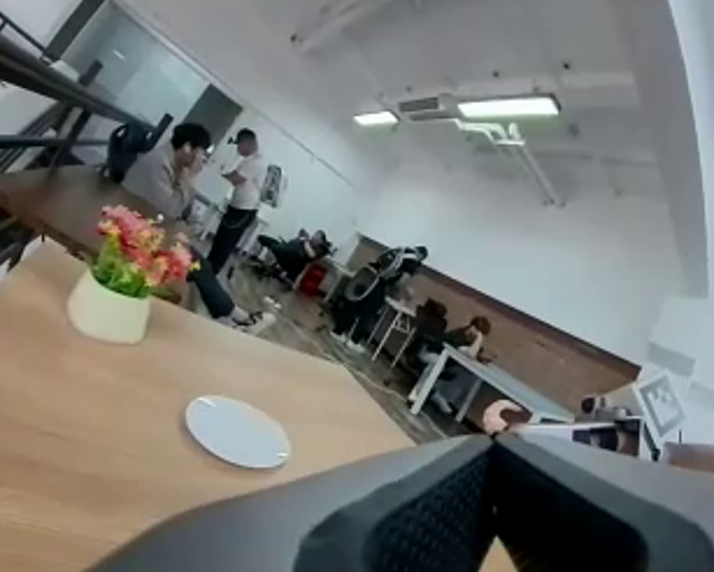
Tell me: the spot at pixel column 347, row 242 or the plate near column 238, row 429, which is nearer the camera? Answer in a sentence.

Pretty sure it's the plate near column 238, row 429.

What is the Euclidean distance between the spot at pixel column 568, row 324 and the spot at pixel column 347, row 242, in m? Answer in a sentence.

I get 4.68 m.

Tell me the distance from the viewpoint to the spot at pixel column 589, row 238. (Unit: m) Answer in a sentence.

It's 3.05 m away.

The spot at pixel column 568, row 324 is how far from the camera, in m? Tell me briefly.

Maybe 2.97 m.

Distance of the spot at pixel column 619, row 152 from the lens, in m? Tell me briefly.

Estimated at 2.51 m.

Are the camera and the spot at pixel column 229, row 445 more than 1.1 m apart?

no

